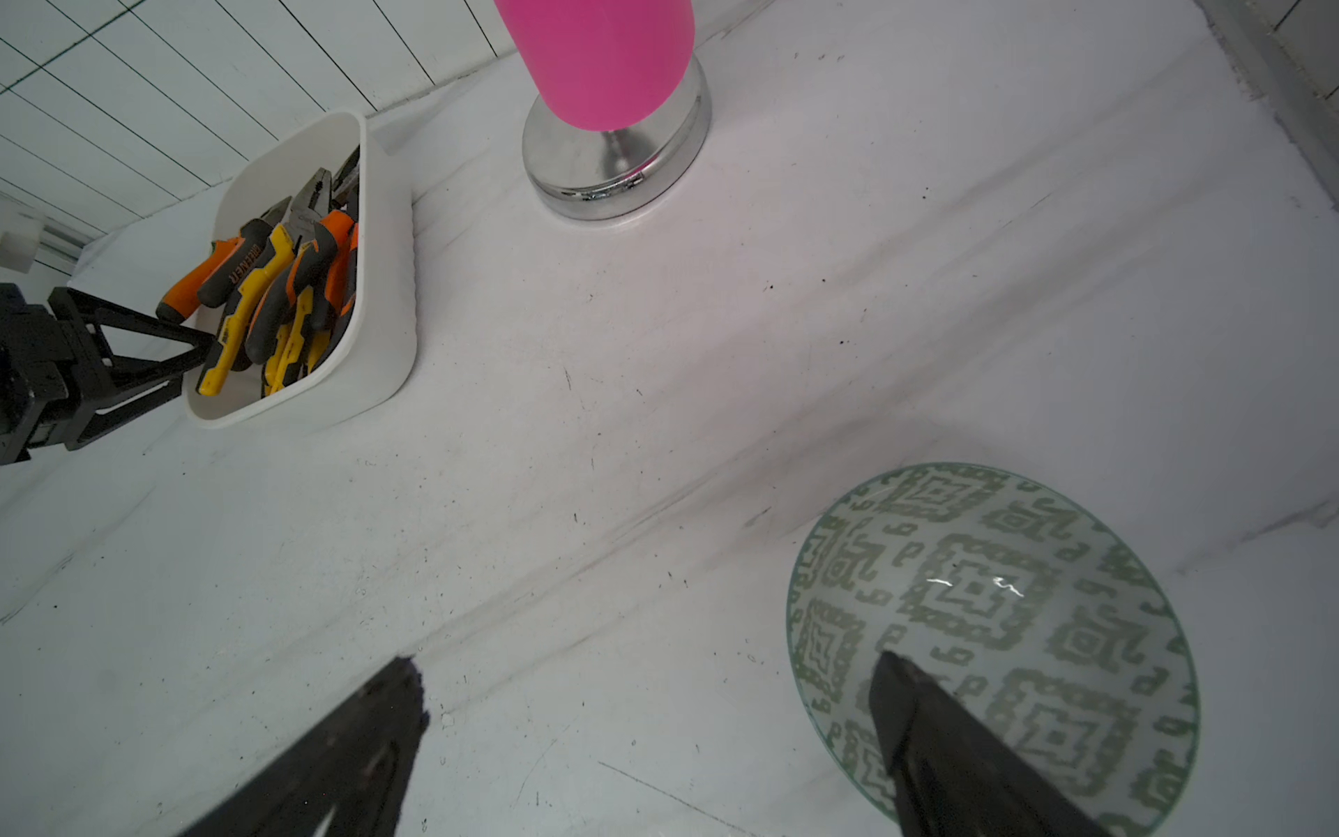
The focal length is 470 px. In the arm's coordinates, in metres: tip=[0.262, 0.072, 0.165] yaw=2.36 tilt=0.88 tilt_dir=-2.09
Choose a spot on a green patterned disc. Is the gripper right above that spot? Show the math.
Green patterned disc: at (992, 637)
Where the gripper would land: (743, 648)
Offset right in the image ≈ 0.100 m
Offset up in the image ≈ 0.006 m
Image right, in the arm's axes = (cos(yaw), sin(yaw)) = (cos(2.36), sin(2.36)) = (-0.710, 0.704)
Image up, in the arm's axes = (-sin(yaw), cos(yaw)) = (-0.704, -0.710)
Move = offset right × image right + offset up × image up = 0.100 × (-0.710, 0.704) + 0.006 × (-0.704, -0.710) = (-0.075, 0.066) m
Goal = tip + move = (0.262, 0.072) + (-0.075, 0.066) = (0.187, 0.138) m
Length of the move = √((-0.075)² + 0.066²) = 0.100 m
Lined up (within 0.02 m)? 0.100 ≥ 0.02, so no
